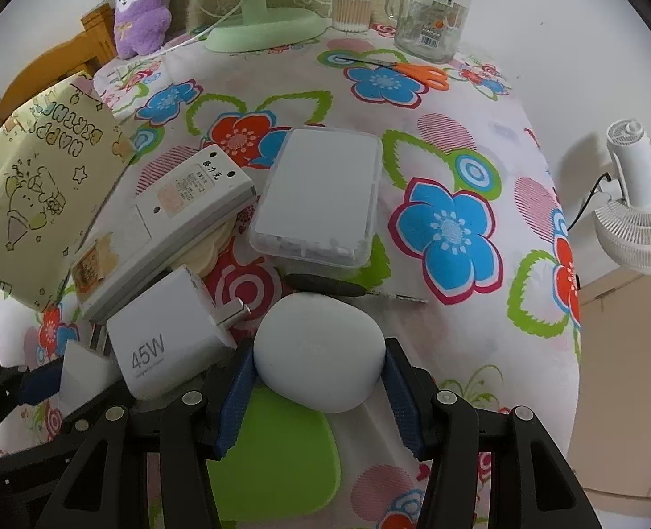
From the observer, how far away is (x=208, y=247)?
143mm

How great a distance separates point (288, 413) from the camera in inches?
4.42

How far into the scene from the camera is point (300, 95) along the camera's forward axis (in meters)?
0.210

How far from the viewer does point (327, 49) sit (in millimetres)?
256

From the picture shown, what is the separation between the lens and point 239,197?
0.135 m

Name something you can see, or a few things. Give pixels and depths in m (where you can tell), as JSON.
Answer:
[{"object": "purple plush", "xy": [142, 12]}, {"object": "glass jar", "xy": [432, 14]}, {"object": "white oval case", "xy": [319, 356], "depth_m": 0.103}, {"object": "black screwdriver", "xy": [343, 286], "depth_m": 0.132}, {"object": "clear lidded box", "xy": [321, 192]}, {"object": "white fan", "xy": [637, 206]}]

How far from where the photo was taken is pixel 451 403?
6.9cm

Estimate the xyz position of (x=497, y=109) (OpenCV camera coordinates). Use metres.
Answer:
(0.192, -0.175, 0.226)

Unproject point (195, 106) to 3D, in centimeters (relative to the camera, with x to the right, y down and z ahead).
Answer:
(-12.0, -15.1, 20.7)

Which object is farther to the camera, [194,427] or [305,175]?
[305,175]

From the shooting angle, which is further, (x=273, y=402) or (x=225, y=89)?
(x=225, y=89)

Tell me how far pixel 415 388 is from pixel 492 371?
8.3 centimetres

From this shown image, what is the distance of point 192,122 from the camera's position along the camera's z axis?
0.197 meters

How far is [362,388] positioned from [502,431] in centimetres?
5.8

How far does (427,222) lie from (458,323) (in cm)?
6.3

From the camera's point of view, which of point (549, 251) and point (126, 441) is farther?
point (549, 251)

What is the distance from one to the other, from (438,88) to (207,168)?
24.5cm

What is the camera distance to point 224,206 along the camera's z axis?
133 mm
